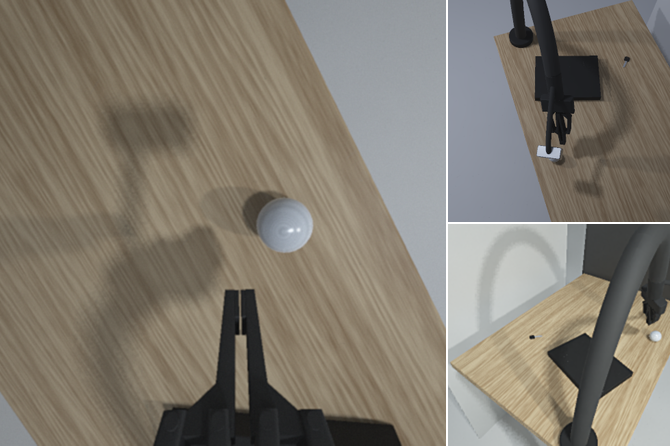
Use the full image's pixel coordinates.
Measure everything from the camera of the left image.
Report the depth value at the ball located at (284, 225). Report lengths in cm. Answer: Estimated at 13.7 cm.
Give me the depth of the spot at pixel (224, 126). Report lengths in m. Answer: I'd say 0.173 m.
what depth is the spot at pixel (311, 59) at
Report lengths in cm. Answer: I'd estimate 14.7 cm.
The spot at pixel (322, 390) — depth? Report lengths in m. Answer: It's roughly 0.198 m from the lens.
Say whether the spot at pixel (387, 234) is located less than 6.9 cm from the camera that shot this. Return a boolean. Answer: false
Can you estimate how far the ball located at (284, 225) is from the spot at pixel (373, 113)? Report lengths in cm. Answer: Just about 93.7 cm.
